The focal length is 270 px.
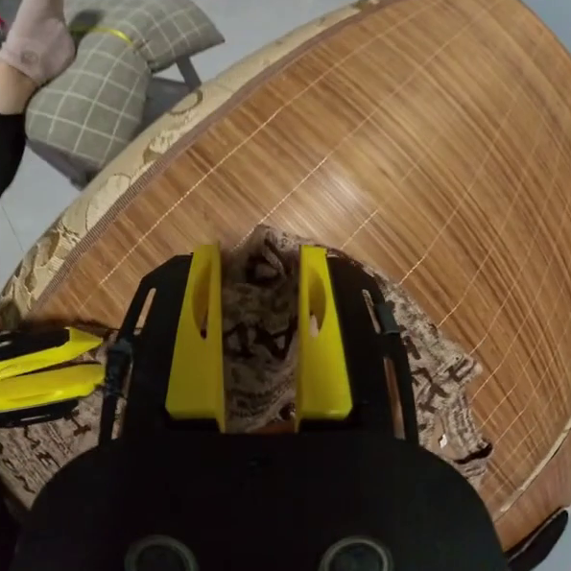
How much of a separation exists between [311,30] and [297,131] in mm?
163

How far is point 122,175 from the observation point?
22.5 centimetres

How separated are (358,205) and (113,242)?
0.237 m

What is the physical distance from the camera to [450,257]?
26.1 cm

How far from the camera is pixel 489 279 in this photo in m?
0.268

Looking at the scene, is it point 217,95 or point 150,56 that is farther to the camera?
point 150,56

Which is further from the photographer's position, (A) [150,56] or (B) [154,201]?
(A) [150,56]

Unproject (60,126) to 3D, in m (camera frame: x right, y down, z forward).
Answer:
(-0.309, -0.214, 0.248)

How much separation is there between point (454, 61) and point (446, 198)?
0.231 m

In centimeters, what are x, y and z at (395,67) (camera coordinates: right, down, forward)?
(14.2, -26.1, 24.9)

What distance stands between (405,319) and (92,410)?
332 millimetres

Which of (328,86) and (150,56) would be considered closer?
(328,86)

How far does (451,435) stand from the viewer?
0.879ft

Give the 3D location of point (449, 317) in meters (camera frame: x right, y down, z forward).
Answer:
(0.177, 0.037, 0.263)

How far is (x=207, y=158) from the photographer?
0.753ft

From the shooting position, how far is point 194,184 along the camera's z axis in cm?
22.8

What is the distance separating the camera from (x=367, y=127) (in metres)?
0.246

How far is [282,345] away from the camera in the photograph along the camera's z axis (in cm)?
23.1

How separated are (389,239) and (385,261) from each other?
0.073 feet

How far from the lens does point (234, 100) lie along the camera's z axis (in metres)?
0.230

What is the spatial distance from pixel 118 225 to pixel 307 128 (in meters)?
0.208
